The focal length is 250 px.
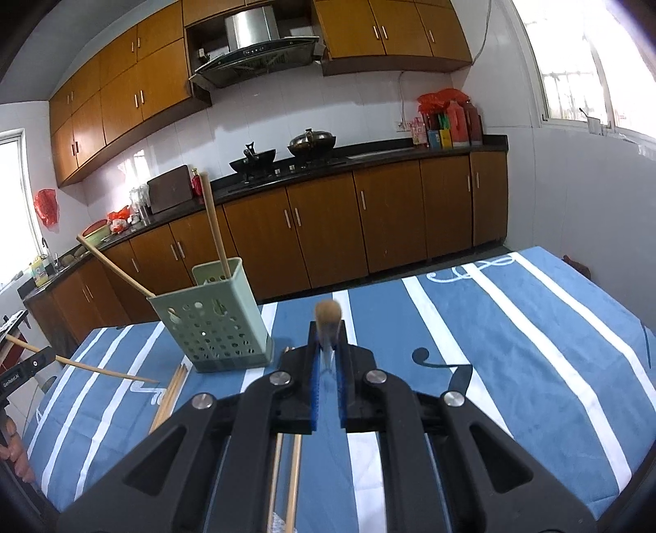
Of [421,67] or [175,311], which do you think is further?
[421,67]

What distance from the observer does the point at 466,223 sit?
1.547 metres

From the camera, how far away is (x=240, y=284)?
11.27 inches

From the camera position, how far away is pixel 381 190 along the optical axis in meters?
1.400

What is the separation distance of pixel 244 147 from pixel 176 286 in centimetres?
113.9

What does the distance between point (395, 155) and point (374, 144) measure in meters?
0.490

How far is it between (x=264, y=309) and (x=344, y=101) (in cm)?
181.2

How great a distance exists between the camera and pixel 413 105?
1670mm

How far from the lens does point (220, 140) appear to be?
5.406 ft

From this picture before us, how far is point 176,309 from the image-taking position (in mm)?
272

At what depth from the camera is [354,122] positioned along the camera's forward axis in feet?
5.612

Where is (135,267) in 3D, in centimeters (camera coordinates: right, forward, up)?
(-133.9, 139.7, 0.3)

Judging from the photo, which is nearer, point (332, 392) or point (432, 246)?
point (332, 392)

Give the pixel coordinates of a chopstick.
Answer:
(328,314)

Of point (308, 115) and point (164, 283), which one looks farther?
point (308, 115)

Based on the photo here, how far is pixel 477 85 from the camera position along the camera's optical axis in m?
1.305

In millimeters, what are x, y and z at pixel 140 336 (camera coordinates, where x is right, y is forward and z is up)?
(-417, 434, -154)

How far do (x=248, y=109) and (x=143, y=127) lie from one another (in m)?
0.833

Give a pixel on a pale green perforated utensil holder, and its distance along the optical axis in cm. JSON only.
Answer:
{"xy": [217, 316], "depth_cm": 28.3}
